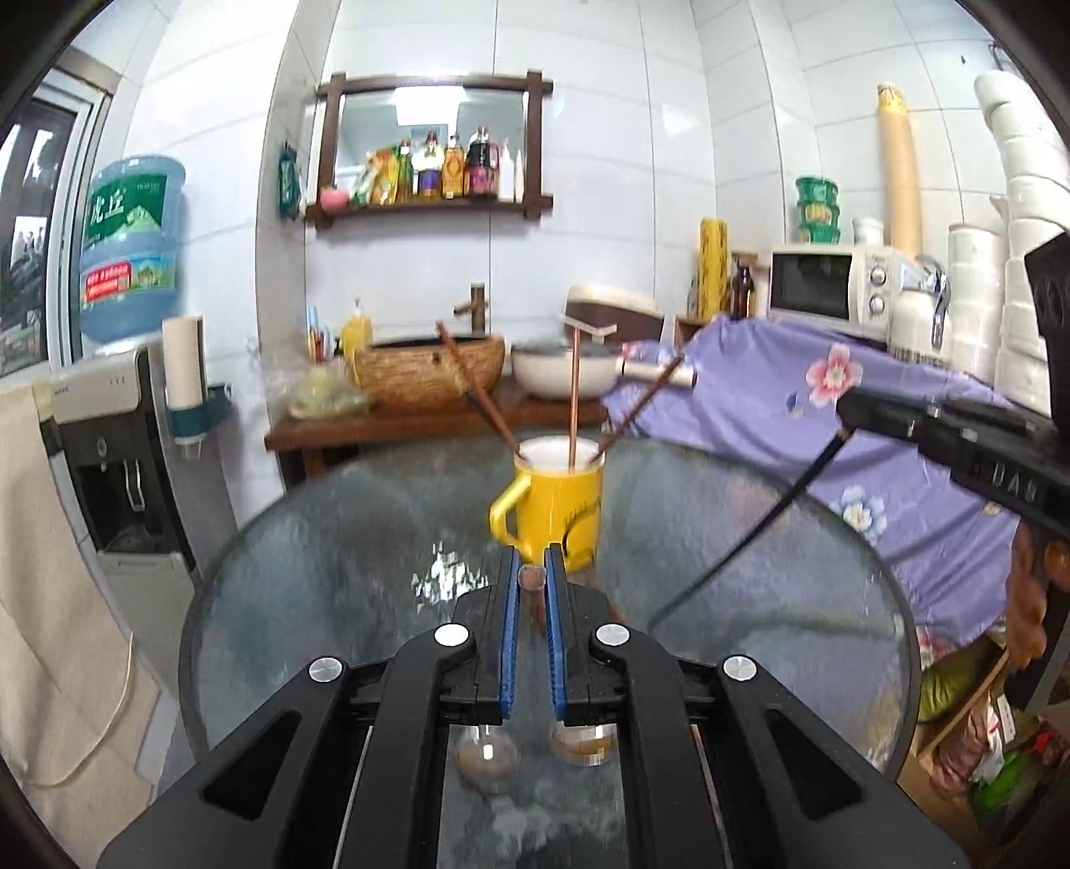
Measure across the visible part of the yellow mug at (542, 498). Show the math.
Actual span ≈ 9.3 cm
Opposite edges: (502, 493), (600, 507)
Span in pixels = √((600 − 502)² + (507 − 493)²) = 99 px
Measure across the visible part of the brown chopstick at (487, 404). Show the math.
Actual span ≈ 14.0 cm
Opposite edges: (436, 323), (519, 455)
Span in pixels = √((519 − 436)² + (455 − 323)²) = 156 px
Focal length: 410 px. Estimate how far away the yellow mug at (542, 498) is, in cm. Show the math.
Depth = focal length × actual span ÷ span in pixels = 410 × 9.3 ÷ 99 = 38.5 cm
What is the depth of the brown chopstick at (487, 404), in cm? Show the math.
Depth = focal length × actual span ÷ span in pixels = 410 × 14.0 ÷ 156 = 36.8 cm
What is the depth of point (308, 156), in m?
0.90
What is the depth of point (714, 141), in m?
1.20
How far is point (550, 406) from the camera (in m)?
0.96
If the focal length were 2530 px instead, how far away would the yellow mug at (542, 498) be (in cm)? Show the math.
Depth = focal length × actual span ÷ span in pixels = 2530 × 9.3 ÷ 99 = 237.7 cm
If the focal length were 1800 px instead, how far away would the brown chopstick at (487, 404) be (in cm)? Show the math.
Depth = focal length × actual span ÷ span in pixels = 1800 × 14.0 ÷ 156 = 161.5 cm
